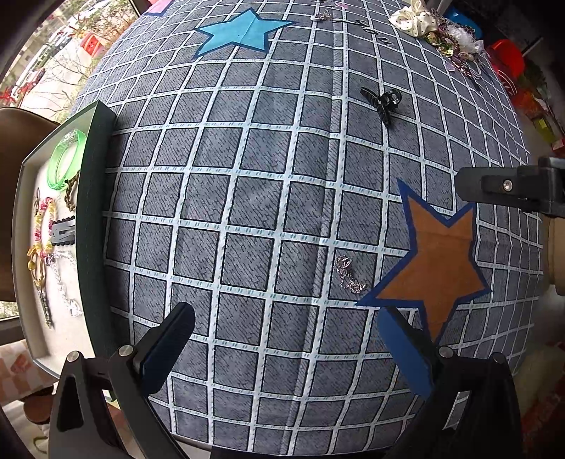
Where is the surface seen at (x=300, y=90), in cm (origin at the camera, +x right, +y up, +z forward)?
(1.6, 12.5, 16.8)

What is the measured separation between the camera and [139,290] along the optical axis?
14.9cm

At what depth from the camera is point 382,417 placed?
0.446ft

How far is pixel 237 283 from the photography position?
15.1 cm

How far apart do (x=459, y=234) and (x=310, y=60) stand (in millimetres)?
223

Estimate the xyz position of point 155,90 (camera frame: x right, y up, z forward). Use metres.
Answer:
(-0.135, 0.151, 0.170)

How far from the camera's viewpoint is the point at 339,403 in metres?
0.14

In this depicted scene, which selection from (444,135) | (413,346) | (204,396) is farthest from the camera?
(444,135)

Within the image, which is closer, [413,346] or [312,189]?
[413,346]

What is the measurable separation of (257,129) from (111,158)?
150 millimetres

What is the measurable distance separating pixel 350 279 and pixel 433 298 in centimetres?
8.3

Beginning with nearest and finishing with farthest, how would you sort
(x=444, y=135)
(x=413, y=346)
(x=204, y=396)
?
(x=413, y=346) < (x=204, y=396) < (x=444, y=135)

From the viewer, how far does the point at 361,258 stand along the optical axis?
0.497 ft

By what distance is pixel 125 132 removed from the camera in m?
0.16

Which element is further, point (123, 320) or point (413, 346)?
point (123, 320)

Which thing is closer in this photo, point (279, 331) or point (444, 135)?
point (279, 331)

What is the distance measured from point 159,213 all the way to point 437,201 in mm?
236

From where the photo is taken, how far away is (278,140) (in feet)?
0.53

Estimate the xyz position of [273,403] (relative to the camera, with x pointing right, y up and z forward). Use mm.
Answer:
(-8, -143, 138)

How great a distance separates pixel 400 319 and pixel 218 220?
131mm

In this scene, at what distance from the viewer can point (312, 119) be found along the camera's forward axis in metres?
0.16

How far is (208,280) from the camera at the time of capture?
5.92 inches

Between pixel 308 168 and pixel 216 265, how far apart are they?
9.7 centimetres
